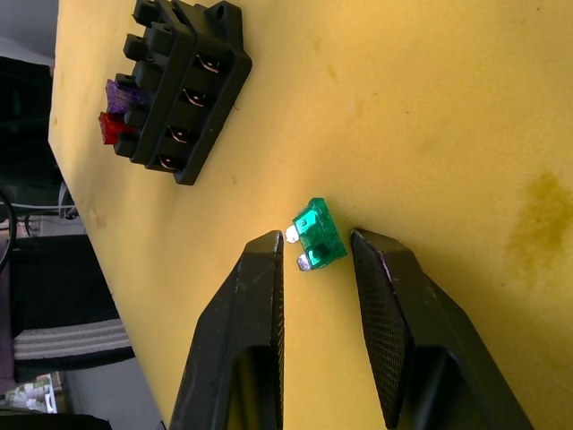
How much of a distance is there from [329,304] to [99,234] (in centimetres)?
25.1

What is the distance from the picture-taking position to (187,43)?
124mm

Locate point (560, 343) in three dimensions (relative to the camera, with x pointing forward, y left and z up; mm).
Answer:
(65, -51, -25)

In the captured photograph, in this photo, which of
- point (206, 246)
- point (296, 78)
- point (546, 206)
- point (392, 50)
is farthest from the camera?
point (206, 246)

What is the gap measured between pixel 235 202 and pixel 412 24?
0.279 feet

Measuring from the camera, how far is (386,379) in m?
0.074

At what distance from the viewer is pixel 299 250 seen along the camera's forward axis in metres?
0.112

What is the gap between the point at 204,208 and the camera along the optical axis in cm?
15.5

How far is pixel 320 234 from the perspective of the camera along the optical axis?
10.0 cm

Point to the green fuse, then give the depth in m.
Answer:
(318,236), 0.100 m

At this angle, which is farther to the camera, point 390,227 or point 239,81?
point 239,81

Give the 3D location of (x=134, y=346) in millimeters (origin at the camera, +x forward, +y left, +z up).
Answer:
(223, 97, -85)

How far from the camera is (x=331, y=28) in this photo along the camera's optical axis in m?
0.103

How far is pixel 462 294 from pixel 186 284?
0.123m

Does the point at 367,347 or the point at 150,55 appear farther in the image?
the point at 150,55

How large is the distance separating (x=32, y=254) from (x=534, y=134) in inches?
38.10

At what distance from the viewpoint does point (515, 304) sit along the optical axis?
7.0 cm

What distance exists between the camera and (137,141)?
0.147 m
